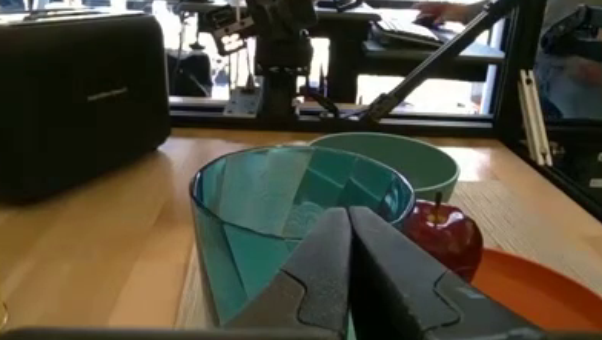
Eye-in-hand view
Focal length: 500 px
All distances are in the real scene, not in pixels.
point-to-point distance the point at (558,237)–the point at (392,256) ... 502 millimeters
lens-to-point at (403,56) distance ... 1150 millimeters
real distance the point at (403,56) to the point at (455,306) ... 1143 millimeters
